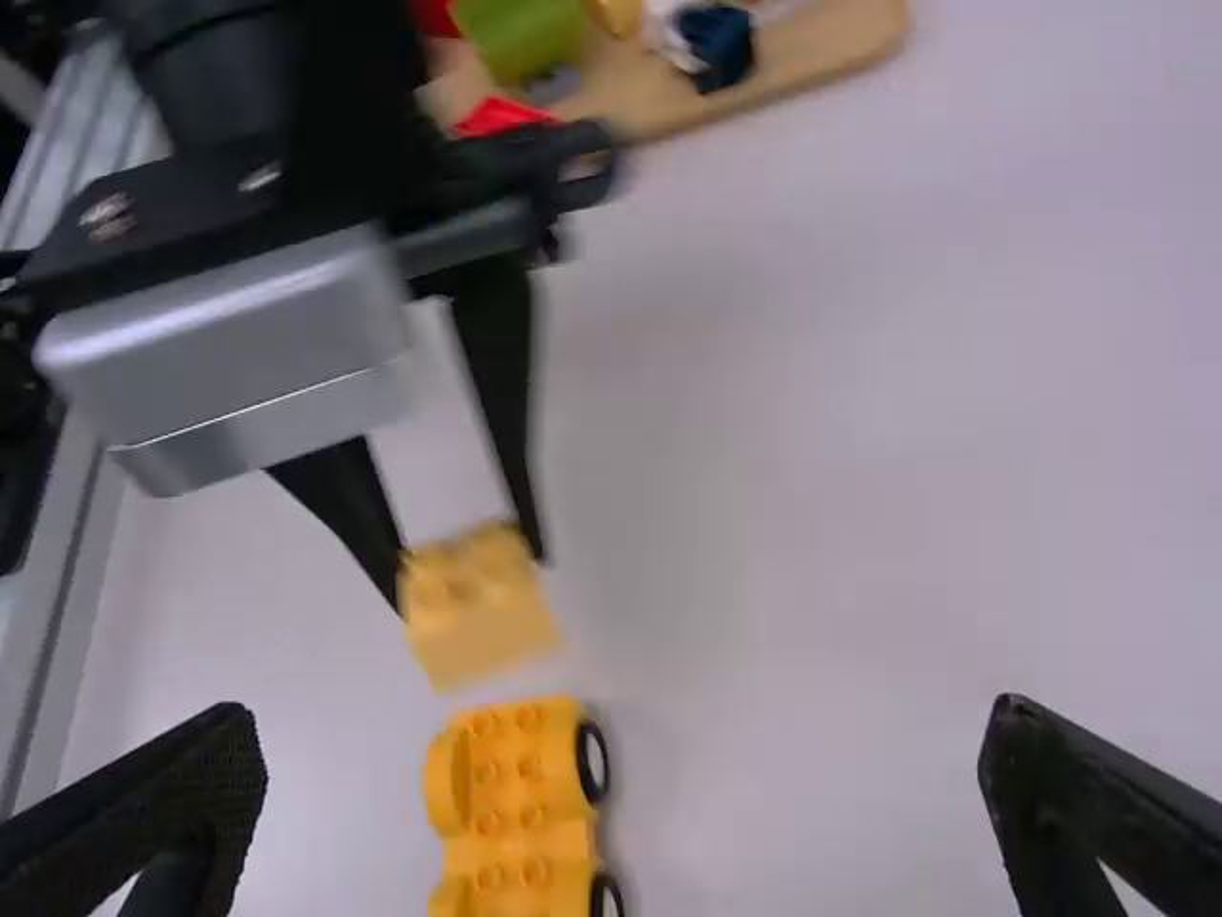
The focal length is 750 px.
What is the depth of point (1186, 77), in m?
0.330
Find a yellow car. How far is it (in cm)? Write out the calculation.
Location: (516, 772)
Opposite edges: (429, 812), (597, 806)
Size in pixels = √((597 − 429)² + (812 − 806)²) = 168 px
Real size ≈ 5.6 cm
Distance from the camera = focal length × real size / size in pixels = 750 × 5.6 / 168 = 25.0 cm
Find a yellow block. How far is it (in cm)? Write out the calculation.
Location: (478, 612)
Opposite edges: (407, 629), (536, 582)
Size in pixels = √((536 − 407)² + (629 − 582)²) = 137 px
Real size ≈ 3.1 cm
Distance from the camera = focal length × real size / size in pixels = 750 × 3.1 / 137 = 17.0 cm
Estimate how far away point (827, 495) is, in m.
0.291
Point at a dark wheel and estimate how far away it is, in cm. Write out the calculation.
Location: (592, 746)
Opposite edges: (586, 720), (598, 803)
Size in pixels = √((598 − 586)² + (803 − 720)²) = 84 px
Real size ≈ 2.8 cm
Distance from the camera = focal length × real size / size in pixels = 750 × 2.8 / 84 = 25.0 cm
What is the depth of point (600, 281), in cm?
37.5
